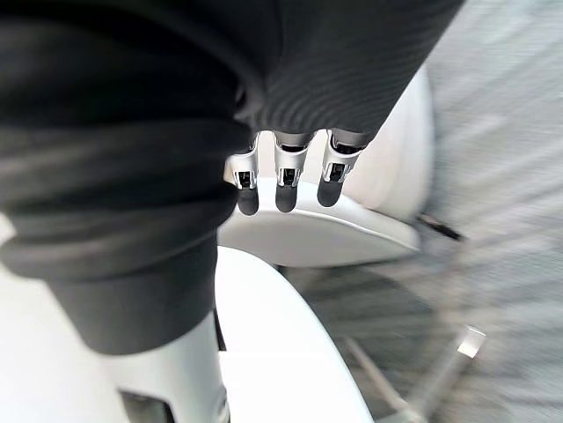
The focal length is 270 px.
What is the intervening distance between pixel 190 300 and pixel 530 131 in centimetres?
70.1

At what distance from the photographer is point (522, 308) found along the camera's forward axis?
0.489 metres

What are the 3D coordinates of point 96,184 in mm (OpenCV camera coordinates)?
(-30, -7, 45)

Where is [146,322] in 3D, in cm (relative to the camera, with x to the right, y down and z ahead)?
(-2.9, 2.3, 6.1)

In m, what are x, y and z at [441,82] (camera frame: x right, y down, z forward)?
(0.406, -0.344, 0.648)

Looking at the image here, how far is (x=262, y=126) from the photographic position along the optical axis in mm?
75

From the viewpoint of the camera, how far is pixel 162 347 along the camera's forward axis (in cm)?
6.6

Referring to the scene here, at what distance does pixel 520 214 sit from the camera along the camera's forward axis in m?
0.507

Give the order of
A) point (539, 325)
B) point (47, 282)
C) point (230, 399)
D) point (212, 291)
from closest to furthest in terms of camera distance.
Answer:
point (47, 282) < point (212, 291) < point (230, 399) < point (539, 325)

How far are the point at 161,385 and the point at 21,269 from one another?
4.4 cm

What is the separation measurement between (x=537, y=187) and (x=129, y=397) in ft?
2.241

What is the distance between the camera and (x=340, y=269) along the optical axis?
2.739ft

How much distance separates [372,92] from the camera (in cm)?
6.7

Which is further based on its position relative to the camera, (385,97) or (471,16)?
(471,16)

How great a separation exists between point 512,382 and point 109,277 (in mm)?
696

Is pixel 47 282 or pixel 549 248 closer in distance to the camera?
pixel 47 282

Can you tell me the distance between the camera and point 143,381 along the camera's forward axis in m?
0.070

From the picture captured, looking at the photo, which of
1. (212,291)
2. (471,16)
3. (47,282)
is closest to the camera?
(47,282)

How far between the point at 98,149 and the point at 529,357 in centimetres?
69.4

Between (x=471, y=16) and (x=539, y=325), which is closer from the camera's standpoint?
(x=539, y=325)

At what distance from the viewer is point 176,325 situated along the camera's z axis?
0.065m

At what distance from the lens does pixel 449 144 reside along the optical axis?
0.618 meters

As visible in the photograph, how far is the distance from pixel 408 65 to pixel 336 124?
21mm
